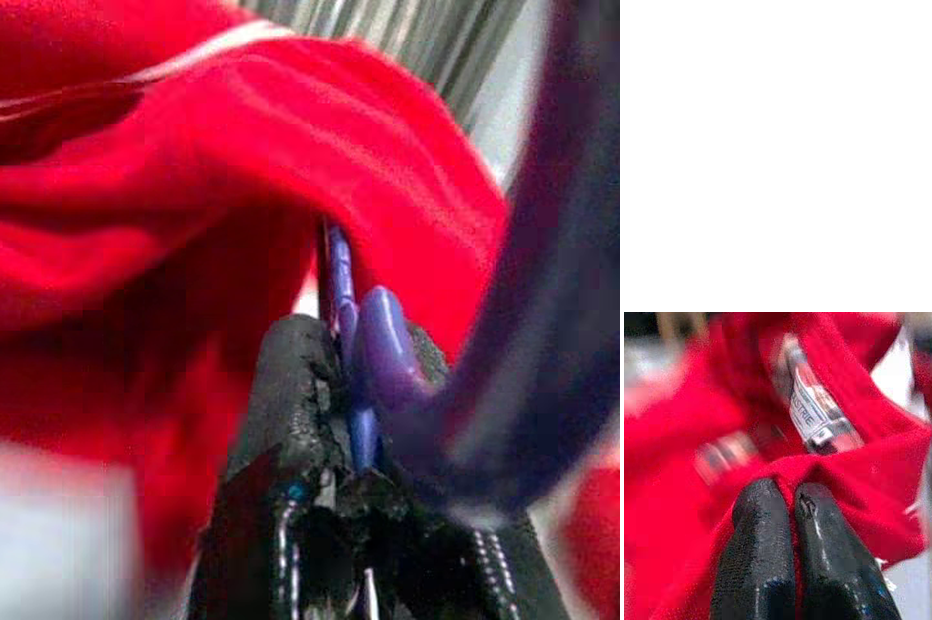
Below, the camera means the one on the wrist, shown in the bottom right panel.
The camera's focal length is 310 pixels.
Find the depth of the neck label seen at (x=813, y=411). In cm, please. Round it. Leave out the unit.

15

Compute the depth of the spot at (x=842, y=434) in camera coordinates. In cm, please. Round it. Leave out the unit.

14

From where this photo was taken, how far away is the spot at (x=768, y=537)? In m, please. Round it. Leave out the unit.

0.06

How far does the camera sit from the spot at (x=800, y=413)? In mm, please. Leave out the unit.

160

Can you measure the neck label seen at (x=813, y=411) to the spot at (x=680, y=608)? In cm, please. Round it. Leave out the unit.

11

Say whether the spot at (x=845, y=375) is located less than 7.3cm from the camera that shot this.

no

